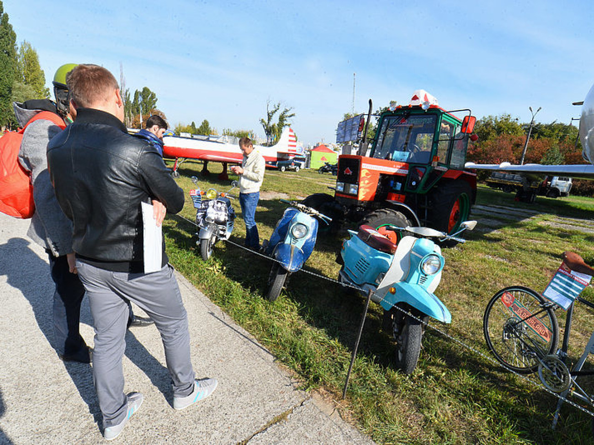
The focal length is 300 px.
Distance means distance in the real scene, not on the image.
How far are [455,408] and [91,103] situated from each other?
307 cm

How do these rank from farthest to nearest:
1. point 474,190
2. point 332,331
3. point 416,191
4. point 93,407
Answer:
1. point 474,190
2. point 416,191
3. point 332,331
4. point 93,407

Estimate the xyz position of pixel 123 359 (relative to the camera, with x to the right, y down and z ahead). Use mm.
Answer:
(-1354, 1071, 2348)

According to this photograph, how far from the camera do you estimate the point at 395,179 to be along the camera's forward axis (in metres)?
5.59

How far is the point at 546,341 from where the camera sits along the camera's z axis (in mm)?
2514

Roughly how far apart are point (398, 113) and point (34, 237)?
18.7ft

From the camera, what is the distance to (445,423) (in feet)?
6.86

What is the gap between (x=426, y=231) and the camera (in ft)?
8.43

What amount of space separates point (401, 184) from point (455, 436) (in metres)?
4.28

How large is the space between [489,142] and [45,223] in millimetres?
37295

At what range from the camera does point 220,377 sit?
89.1 inches

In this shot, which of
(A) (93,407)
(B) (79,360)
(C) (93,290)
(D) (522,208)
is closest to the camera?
(C) (93,290)

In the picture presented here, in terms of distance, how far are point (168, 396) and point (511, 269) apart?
5719mm

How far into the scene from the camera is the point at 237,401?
81.4 inches

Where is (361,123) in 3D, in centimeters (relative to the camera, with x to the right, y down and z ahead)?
(124, -190, 577)

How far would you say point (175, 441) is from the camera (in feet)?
5.74

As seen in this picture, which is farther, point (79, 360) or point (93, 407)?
point (79, 360)

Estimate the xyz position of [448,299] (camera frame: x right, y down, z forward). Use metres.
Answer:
(2.00, 1.02, 3.98)

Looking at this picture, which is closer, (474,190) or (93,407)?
(93,407)

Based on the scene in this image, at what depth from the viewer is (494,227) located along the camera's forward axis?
354 inches

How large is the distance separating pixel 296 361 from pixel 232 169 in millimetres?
2935

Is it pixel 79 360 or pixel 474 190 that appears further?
pixel 474 190

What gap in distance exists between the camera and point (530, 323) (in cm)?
264
